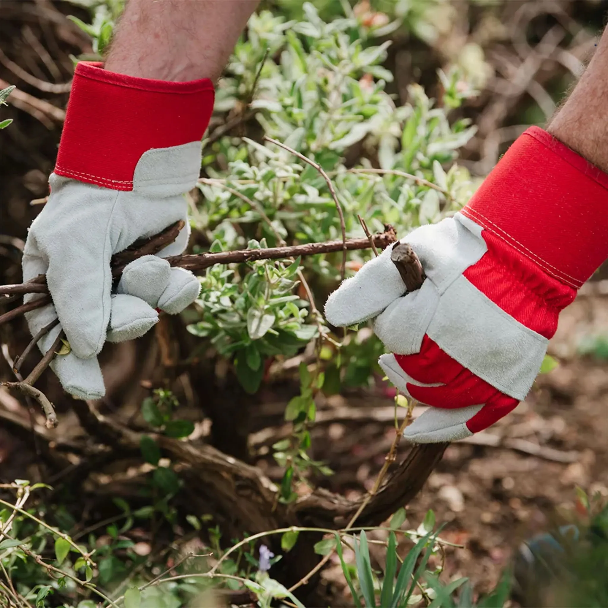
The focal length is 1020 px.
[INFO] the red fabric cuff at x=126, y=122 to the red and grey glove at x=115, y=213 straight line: 0.07 m
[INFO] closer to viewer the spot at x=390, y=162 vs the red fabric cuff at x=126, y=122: The red fabric cuff at x=126, y=122
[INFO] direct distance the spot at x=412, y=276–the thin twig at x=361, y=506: 0.23 m
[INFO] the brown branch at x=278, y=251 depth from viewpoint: 0.78 m
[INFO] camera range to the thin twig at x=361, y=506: 0.84 m
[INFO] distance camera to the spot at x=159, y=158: 0.76 m
